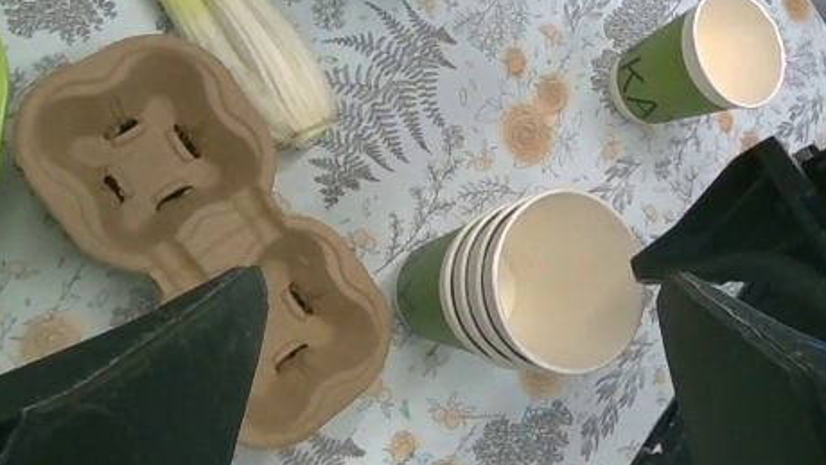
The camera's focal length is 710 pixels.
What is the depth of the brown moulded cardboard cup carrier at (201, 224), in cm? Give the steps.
Actual size ≈ 21.2 cm
Edge pixels: (77, 63), (343, 407)
Size in pixels = sqrt((343 - 77)^2 + (407 - 63)^2) = 435 px
Depth = focal length * actual size / size in pixels = 710 * 21.2 / 435 = 34.6 cm
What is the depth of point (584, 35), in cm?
56.8
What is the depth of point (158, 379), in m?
0.10
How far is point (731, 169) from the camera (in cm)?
30.6
